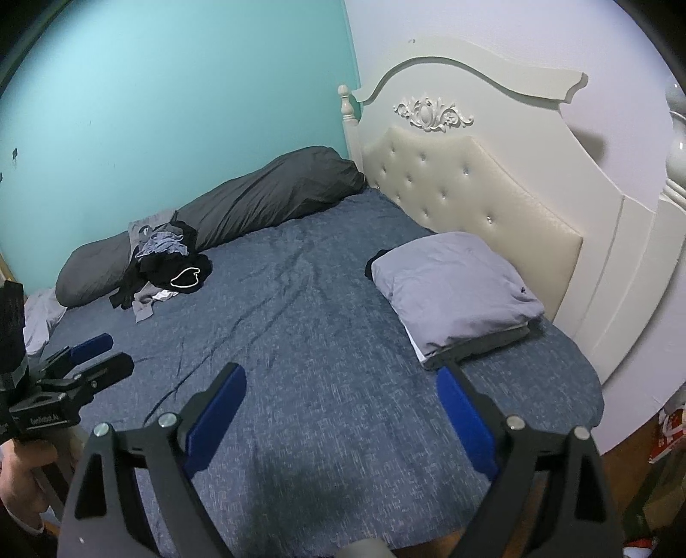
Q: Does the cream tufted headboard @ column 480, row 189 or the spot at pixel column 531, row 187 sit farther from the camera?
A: the cream tufted headboard @ column 480, row 189
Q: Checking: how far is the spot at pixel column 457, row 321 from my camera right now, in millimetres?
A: 376 mm
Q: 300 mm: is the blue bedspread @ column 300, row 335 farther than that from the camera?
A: yes
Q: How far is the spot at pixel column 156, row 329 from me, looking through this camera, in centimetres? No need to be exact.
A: 69 cm
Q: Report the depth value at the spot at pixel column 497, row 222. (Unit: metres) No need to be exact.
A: 0.53 m
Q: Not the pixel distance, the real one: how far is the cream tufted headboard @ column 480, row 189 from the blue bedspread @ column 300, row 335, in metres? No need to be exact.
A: 0.57 m
